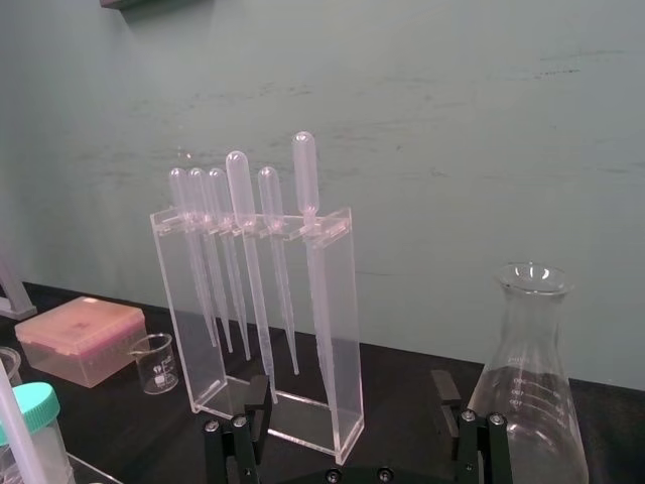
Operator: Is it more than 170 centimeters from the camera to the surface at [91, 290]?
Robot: No.
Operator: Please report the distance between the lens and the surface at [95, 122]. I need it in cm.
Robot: 91.5 centimeters.
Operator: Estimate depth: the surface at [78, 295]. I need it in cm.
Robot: 65.6 centimeters.
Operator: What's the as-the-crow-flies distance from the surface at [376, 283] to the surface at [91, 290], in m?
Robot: 0.894 meters.
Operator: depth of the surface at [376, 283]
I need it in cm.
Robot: 72.1 centimeters.
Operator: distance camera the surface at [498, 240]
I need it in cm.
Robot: 59.9 centimeters.
